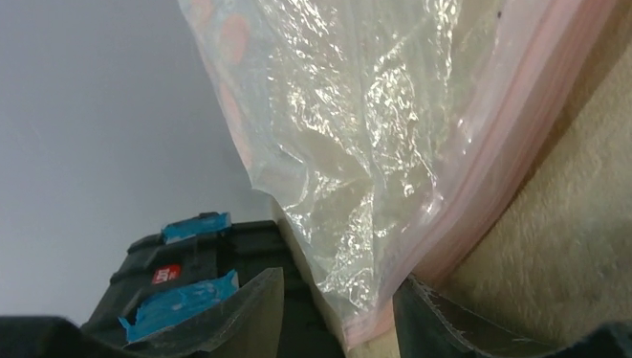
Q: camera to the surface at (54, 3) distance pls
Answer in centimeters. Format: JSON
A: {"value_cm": 42.5}
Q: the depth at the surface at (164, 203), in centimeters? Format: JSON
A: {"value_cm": 71.7}
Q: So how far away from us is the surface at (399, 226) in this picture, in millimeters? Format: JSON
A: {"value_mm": 134}
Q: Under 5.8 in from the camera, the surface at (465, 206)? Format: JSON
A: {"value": true}
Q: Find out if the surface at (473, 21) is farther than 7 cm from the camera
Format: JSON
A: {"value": true}
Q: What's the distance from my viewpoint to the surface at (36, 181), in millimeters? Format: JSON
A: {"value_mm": 621}
